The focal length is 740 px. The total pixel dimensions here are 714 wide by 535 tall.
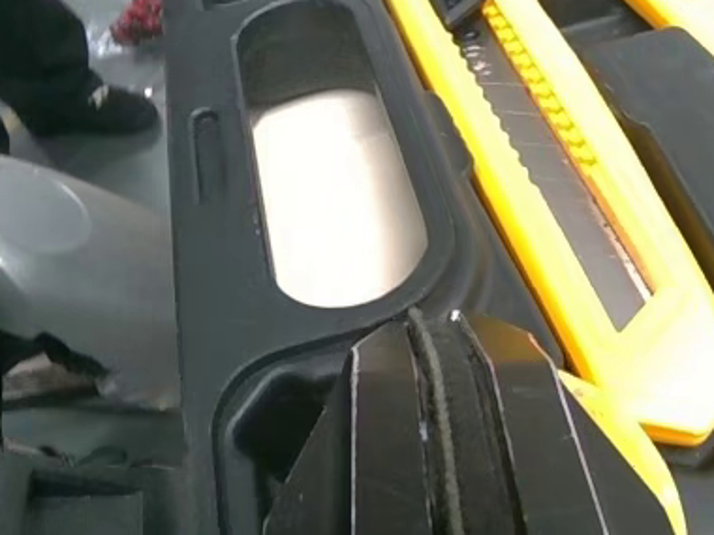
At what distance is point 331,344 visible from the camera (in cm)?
10.9

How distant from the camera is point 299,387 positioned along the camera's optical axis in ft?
0.35

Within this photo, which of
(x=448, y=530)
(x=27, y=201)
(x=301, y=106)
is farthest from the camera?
(x=27, y=201)

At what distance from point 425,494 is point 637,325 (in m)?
0.06

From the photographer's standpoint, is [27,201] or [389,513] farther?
[27,201]

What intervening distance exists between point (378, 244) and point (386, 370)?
0.06 meters

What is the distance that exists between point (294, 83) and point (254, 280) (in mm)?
66

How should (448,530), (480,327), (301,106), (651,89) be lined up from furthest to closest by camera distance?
(301,106), (651,89), (480,327), (448,530)

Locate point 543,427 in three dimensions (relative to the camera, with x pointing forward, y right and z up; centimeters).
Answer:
(6.9, 1.8, -1.5)

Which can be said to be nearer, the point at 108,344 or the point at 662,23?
the point at 662,23

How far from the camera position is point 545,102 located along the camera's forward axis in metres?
0.14

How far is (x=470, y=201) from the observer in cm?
12.5

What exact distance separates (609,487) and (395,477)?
19 mm

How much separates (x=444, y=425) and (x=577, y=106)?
0.08 m

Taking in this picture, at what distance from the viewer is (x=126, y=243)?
14.64 inches

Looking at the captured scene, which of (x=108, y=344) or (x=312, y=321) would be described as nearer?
(x=312, y=321)

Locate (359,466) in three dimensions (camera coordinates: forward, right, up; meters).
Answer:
(0.064, 0.000, -0.017)

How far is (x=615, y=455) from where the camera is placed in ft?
0.23

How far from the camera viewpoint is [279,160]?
155 mm

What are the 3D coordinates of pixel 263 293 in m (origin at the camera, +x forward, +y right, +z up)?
(0.116, -0.015, -0.004)

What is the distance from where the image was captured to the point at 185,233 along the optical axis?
125 millimetres

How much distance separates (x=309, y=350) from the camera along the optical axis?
10.9 centimetres

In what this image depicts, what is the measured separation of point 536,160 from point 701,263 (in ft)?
0.11
